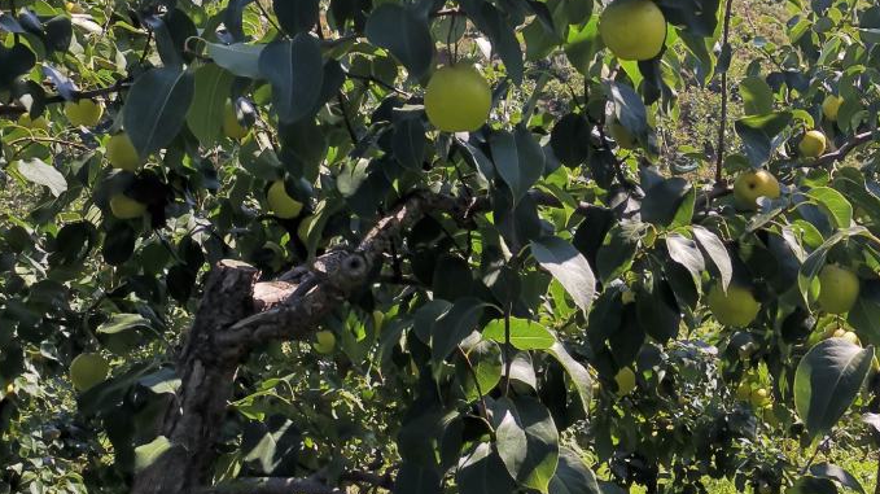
Estimate the tree branch at (333, 276)'s real width, not how big it looks in the image. Reply in plain English. -> It's about 0.05 m across.
Estimate the camera's range to the tree branch at (333, 276). Reply in plain English. -> The tree branch at (333, 276) sits about 1.28 m away.
